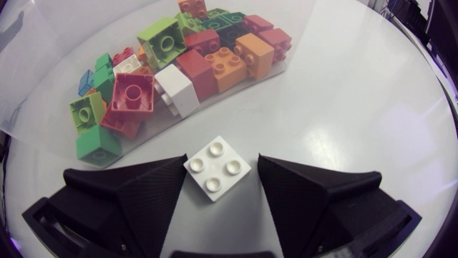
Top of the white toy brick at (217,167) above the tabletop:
0.027 m
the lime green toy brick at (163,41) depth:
0.071 m
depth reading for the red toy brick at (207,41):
0.085 m
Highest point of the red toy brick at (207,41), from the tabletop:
0.073 m
